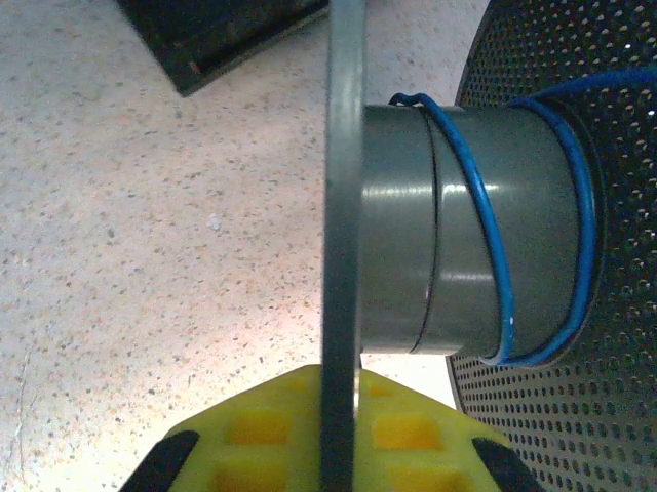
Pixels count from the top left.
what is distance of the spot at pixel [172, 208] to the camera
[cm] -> I'd estimate 25.2 centimeters.
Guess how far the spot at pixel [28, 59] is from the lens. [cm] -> Its depth is about 23.7 centimeters.
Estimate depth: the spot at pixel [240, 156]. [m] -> 0.255 meters, roughly.
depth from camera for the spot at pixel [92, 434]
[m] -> 0.255 meters or so.
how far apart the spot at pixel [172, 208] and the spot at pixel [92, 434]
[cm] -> Roughly 15.5 centimeters.
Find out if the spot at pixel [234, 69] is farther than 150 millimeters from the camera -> Yep
